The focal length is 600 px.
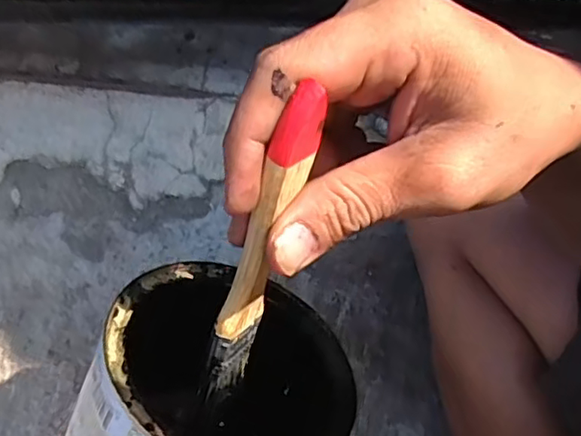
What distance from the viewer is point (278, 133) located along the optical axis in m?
0.169

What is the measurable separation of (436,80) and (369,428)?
38.2cm

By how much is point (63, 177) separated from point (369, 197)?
41.1 centimetres

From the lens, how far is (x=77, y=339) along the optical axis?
0.508m

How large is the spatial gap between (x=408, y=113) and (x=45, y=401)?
1.441ft

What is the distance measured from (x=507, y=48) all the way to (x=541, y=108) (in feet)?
0.071

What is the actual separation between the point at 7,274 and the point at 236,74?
26.3cm

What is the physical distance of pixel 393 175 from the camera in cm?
18.2

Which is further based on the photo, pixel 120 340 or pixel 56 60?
pixel 56 60

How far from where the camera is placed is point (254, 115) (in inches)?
6.58

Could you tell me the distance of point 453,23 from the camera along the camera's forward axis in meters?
0.169

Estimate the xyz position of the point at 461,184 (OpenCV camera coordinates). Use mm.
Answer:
(51, -10, 178)

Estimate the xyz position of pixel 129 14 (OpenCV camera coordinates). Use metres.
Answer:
(-0.111, -0.140, 0.414)

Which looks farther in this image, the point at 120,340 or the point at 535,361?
the point at 535,361

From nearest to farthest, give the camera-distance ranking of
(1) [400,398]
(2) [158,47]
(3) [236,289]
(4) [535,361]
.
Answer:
(3) [236,289] → (4) [535,361] → (1) [400,398] → (2) [158,47]

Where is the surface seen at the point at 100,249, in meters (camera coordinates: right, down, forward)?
(-0.165, 0.027, 0.521)

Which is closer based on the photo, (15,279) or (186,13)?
(186,13)

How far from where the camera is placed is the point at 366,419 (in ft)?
1.608

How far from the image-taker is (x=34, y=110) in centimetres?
52.9

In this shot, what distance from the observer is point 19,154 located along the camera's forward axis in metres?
0.533

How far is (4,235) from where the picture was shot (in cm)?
52.4

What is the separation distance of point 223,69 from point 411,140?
1.219 ft

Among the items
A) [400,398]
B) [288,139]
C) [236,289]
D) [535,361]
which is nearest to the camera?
[288,139]
